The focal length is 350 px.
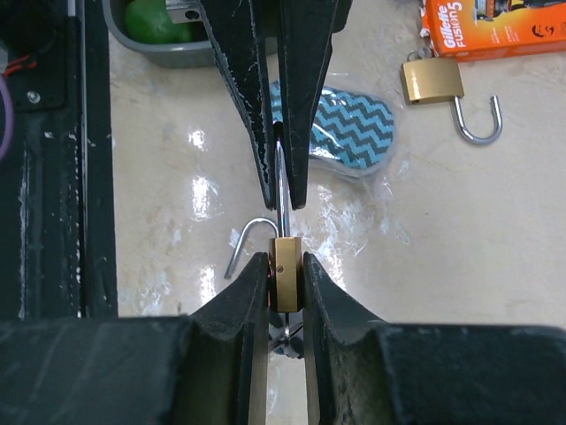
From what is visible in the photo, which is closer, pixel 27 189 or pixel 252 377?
pixel 252 377

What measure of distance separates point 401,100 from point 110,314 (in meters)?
0.422

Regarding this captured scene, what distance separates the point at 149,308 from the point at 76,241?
0.380 feet

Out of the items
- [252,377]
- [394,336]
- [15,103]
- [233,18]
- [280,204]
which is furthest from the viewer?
[15,103]

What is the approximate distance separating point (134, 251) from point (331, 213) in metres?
0.229

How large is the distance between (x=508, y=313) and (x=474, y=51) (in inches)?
11.97

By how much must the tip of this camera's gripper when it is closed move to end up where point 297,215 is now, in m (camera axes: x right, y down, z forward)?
(0.010, -0.021, 0.250)

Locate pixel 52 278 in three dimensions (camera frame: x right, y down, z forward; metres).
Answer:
(-0.269, 0.068, 0.389)

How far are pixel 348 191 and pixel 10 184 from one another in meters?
0.399

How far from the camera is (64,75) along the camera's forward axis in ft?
1.410

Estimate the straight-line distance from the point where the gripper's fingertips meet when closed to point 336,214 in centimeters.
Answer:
25.6

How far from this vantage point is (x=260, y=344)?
3.31 inches

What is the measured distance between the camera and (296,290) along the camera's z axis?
0.398 ft

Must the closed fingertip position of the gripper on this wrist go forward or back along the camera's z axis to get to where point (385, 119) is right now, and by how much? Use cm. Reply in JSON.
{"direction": "forward", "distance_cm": 20.8}

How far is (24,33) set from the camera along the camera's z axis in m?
0.408

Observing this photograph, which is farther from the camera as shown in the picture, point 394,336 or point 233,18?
point 233,18

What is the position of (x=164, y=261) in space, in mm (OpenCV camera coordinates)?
(-143, 50, 394)

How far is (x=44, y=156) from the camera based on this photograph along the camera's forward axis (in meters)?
0.415

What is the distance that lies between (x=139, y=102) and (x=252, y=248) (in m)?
0.232

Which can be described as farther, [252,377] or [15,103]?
[15,103]

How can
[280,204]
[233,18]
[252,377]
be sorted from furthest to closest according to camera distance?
[280,204] → [233,18] → [252,377]

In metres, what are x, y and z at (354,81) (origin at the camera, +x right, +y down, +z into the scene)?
(0.079, -0.168, 0.426)

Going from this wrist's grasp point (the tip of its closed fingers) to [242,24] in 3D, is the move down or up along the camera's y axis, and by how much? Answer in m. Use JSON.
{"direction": "up", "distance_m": 0.076}

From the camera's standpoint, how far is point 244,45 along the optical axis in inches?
4.20

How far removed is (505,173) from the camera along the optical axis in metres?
0.403

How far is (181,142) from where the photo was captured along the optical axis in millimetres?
419

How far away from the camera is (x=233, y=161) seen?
1.354 feet
